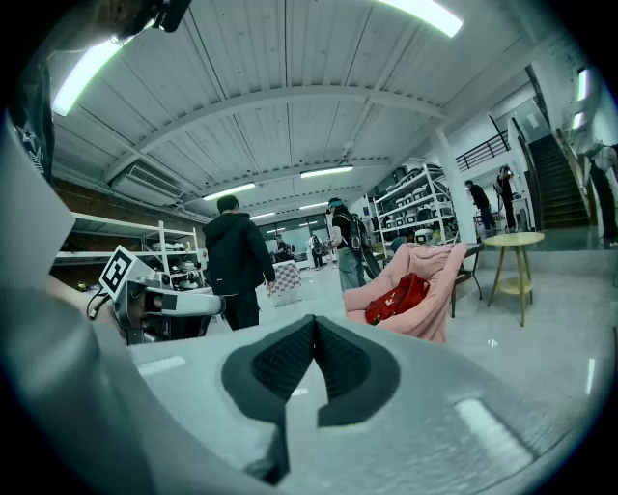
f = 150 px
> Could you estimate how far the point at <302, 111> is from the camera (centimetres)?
171.0 centimetres
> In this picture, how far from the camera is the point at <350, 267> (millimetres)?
1858 millimetres
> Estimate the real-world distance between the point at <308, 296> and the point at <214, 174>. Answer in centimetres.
333.1 centimetres
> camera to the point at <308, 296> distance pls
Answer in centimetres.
306.0 centimetres
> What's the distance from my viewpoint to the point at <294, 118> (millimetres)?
1810 millimetres
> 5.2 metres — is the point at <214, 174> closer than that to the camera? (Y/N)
Y
